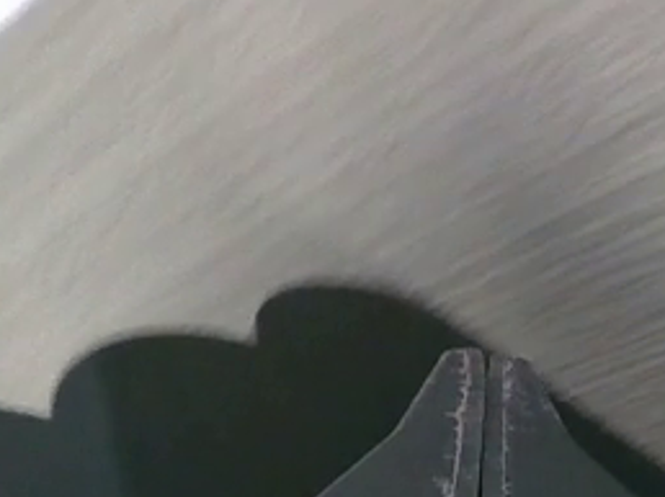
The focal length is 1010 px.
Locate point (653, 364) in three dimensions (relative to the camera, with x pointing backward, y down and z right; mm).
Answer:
(-254, 30, 83)

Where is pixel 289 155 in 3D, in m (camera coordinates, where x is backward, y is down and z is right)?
(-0.319, -0.029, -0.012)

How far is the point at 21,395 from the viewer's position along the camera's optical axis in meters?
0.427

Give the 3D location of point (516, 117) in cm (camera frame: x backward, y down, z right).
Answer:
(-26.7, -3.5, 5.0)

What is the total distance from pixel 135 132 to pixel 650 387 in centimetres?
19.7

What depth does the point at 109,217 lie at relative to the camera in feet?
1.234

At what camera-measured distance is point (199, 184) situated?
345 millimetres

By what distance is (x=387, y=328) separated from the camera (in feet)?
0.997

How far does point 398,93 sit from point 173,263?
11.2 cm

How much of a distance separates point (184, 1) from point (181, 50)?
0.016 m

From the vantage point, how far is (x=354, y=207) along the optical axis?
0.306 m

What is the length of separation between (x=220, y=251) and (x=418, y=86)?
9.6 centimetres

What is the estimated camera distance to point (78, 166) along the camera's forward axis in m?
0.381

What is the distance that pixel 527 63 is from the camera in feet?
0.863

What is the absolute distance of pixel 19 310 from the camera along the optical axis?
0.418 m

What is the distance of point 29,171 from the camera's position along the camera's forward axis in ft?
1.311

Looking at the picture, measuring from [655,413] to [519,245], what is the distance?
58 millimetres
